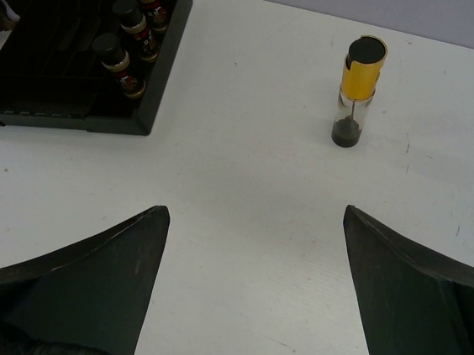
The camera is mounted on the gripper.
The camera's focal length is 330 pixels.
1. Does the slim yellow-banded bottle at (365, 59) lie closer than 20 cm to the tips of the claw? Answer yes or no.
No
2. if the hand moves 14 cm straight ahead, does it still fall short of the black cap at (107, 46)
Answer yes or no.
Yes
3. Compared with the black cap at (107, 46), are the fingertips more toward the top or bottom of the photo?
The fingertips are nearer the bottom of the photo than the black cap at (107, 46).
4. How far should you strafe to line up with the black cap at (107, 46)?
226 mm left, approximately.
